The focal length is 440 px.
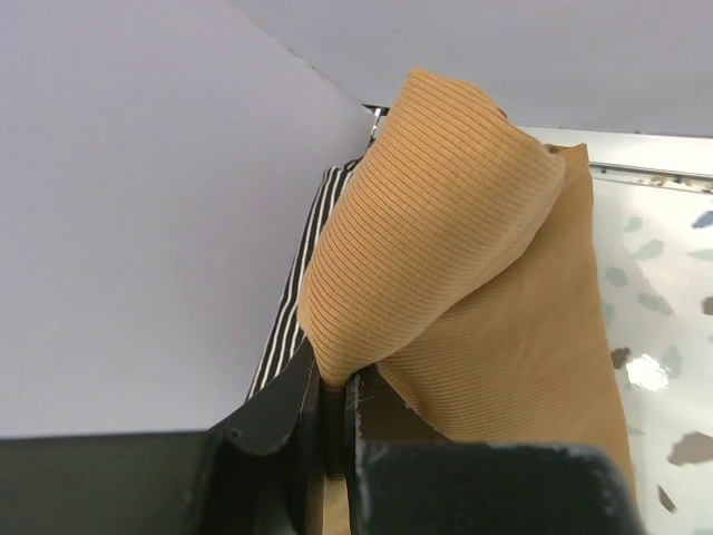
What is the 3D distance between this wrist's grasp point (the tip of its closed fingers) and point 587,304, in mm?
136

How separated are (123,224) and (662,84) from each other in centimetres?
31.0

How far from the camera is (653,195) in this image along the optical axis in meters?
0.23

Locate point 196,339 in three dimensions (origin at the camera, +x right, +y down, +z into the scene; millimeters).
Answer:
(-132, 54, 342)

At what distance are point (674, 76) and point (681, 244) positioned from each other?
7.9cm

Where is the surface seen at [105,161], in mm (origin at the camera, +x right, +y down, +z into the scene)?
(-159, -68, 264)

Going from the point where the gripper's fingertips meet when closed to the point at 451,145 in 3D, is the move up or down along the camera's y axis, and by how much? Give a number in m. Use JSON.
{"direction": "up", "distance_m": 0.050}

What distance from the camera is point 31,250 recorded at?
25.0cm

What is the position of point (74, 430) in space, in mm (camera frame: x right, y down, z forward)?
(-198, 109, 294)

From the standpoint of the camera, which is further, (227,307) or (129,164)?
(227,307)

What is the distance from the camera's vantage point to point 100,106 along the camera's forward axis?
254 mm

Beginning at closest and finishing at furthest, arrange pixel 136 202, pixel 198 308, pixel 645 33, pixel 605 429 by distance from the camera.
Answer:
pixel 645 33 → pixel 605 429 → pixel 136 202 → pixel 198 308

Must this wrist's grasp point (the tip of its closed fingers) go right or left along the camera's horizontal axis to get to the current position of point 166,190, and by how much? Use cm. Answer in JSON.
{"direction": "left", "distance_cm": 12.6}

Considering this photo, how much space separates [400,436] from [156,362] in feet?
1.10

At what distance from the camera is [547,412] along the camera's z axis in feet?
0.59

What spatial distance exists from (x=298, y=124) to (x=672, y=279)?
0.28 m

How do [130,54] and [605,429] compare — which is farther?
[130,54]

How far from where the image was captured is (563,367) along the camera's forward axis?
194 mm

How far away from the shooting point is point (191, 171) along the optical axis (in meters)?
0.30

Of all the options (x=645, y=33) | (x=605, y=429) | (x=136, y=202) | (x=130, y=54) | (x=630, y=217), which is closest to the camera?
(x=645, y=33)

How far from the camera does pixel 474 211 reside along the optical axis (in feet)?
0.29

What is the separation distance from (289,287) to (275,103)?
0.14m

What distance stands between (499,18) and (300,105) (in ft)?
0.64

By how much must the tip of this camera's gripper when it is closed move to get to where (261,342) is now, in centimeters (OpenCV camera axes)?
(-8.3, 3.9, 23.9)

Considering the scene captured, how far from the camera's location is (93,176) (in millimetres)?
262

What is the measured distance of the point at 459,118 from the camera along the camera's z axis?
0.09 metres

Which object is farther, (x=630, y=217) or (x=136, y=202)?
(x=136, y=202)
